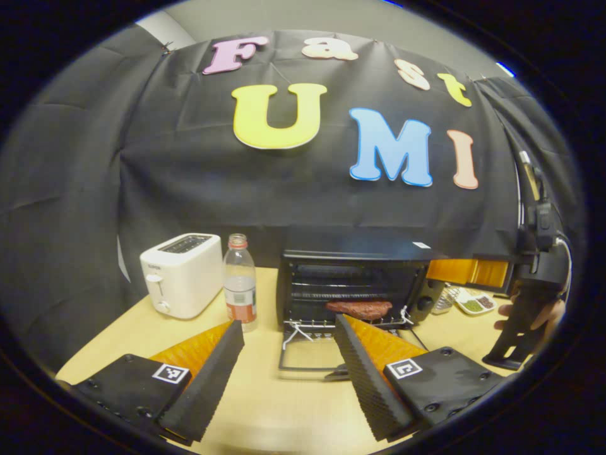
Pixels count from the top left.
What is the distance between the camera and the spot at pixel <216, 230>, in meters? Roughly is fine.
About 0.68 meters from the camera.
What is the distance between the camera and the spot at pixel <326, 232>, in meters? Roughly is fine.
About 0.51 meters from the camera.
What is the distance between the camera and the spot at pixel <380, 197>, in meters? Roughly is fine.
About 0.69 meters from the camera.
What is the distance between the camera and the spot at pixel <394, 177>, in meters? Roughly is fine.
About 0.67 meters from the camera.
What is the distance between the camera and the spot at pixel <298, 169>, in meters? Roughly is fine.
About 0.65 meters from the camera.
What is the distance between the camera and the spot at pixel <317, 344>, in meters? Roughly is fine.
About 0.34 meters from the camera.
